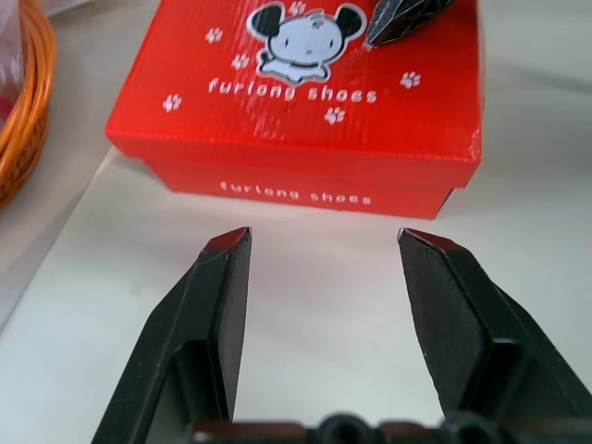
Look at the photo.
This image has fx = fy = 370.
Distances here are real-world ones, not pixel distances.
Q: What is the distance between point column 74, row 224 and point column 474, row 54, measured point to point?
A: 26.9 centimetres
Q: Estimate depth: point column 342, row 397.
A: 16.7 centimetres
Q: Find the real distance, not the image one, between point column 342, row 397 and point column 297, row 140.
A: 12.0 centimetres
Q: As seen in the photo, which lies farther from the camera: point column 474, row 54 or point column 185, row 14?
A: point column 185, row 14
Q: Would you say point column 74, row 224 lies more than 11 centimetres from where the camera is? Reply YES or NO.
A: YES
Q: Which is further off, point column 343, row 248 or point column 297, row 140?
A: point column 343, row 248
